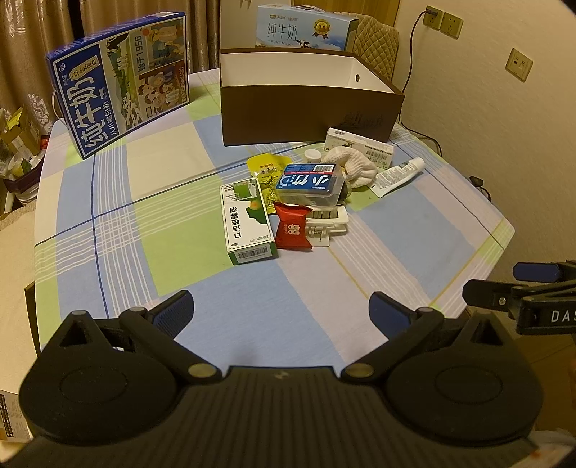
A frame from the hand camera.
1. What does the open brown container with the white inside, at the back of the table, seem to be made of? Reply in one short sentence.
It seems to be made of cardboard.
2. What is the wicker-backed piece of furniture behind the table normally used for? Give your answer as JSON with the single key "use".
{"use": "sitting on"}
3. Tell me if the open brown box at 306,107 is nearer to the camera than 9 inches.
No
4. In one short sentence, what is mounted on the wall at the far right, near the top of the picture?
It is an electrical power outlet.
